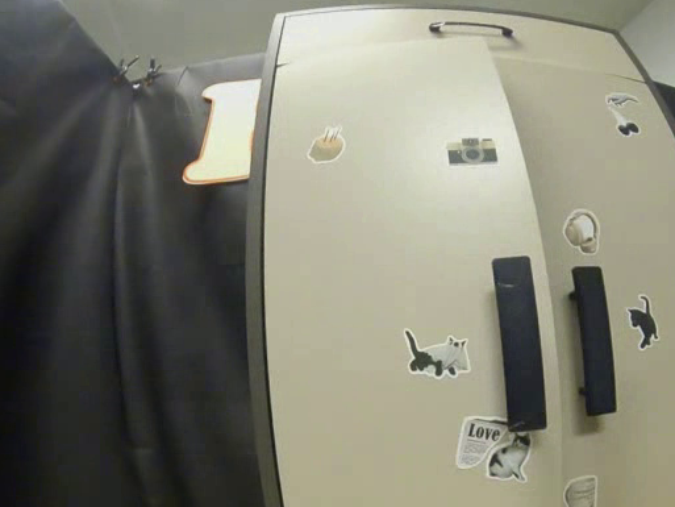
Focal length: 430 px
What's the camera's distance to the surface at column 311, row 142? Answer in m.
0.42
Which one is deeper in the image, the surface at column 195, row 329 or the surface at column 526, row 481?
surface at column 195, row 329
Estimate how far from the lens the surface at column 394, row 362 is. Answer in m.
0.32
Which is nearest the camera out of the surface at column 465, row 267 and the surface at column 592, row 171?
surface at column 465, row 267
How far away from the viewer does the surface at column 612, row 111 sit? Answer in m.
0.42
